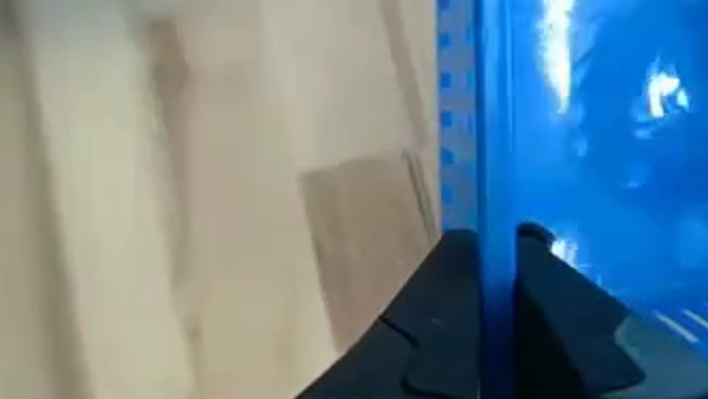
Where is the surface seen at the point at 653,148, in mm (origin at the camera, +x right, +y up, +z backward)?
(88, 15, -194)

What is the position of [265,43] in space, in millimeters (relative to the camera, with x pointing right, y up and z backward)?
(-29, 51, -227)

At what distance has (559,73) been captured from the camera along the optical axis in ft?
0.622

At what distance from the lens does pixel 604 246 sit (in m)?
0.198

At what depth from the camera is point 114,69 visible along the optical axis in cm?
24.3

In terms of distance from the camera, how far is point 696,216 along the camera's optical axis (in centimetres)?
19.8

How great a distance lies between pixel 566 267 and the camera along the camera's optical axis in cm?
8.9

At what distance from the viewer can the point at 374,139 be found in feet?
0.718

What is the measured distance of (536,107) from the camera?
19.1cm

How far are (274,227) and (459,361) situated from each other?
167 mm

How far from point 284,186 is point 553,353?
163 mm

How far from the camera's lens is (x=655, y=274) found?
20.0cm

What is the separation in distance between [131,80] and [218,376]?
10.4 cm

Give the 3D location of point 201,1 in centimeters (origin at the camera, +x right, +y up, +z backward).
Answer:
(-5.1, 6.7, -23.3)

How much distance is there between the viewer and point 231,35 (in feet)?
0.756

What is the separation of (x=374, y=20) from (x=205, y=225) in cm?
8.7

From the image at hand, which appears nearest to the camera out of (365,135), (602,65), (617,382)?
(617,382)

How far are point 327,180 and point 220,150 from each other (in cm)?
3.8

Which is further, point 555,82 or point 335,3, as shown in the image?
point 335,3

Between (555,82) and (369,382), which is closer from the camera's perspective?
(369,382)

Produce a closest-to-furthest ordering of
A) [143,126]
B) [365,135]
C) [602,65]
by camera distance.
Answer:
1. [602,65]
2. [365,135]
3. [143,126]

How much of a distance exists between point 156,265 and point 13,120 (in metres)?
0.075
